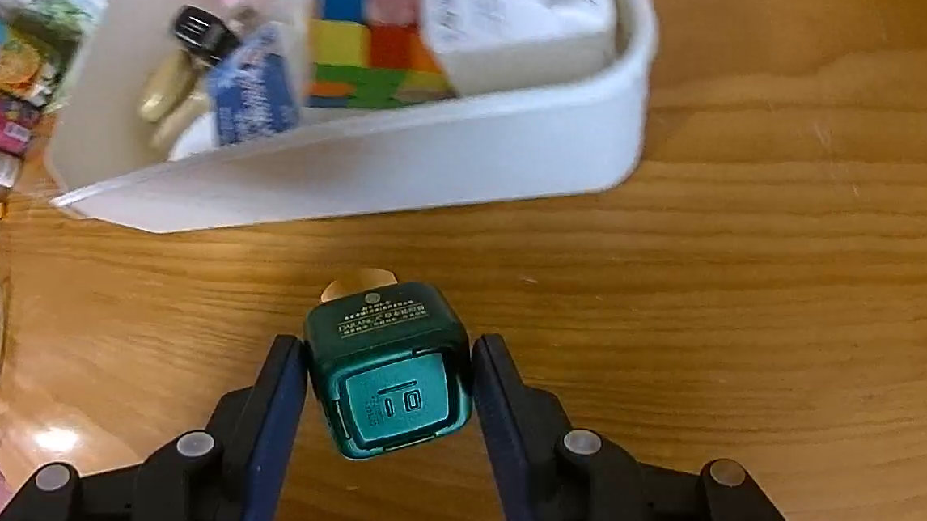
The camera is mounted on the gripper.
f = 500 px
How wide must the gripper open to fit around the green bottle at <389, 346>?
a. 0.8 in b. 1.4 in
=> b
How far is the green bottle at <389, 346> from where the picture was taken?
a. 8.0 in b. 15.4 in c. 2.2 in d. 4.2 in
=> d
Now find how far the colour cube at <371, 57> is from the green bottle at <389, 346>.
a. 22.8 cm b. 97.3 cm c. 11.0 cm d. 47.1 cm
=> c
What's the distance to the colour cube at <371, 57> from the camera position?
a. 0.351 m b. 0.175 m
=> b
